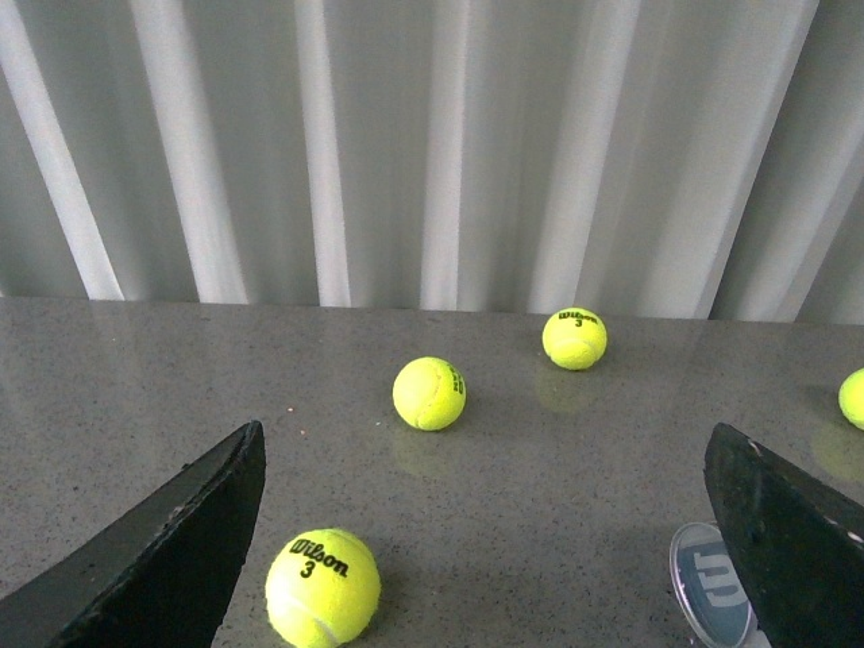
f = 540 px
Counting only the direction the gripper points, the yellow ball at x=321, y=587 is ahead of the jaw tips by 11 centimetres.
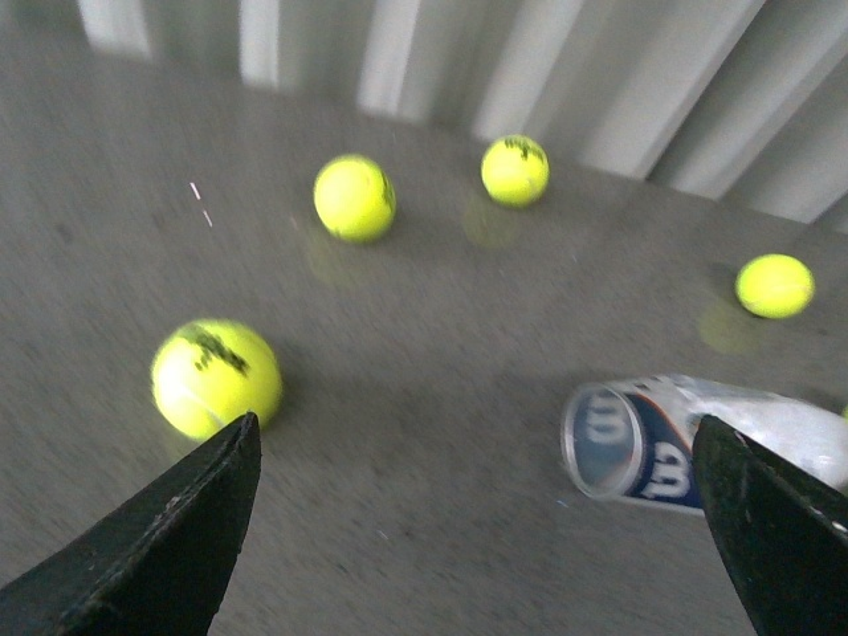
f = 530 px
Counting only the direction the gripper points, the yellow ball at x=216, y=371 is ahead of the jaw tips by 15 centimetres.
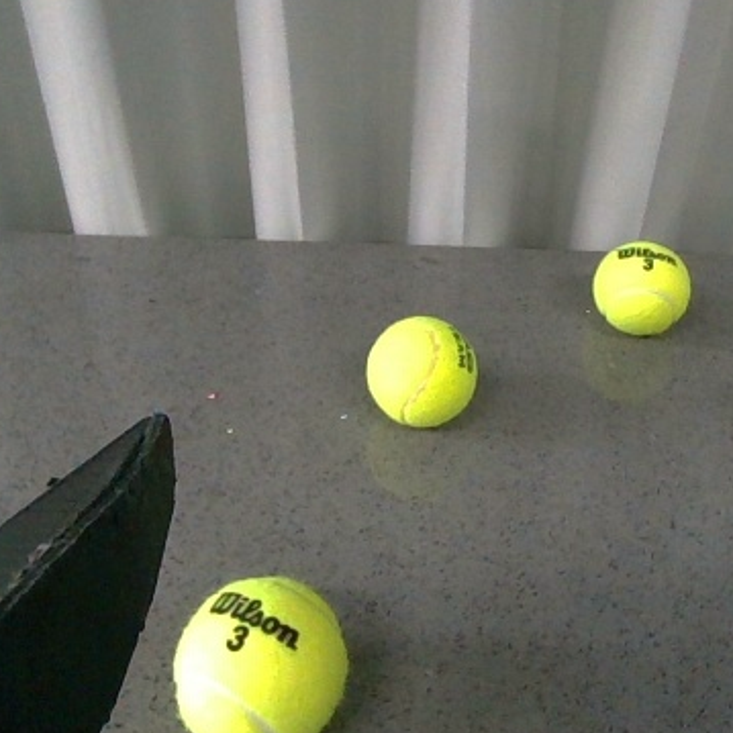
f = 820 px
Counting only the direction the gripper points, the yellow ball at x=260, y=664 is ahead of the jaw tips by 11 centimetres.
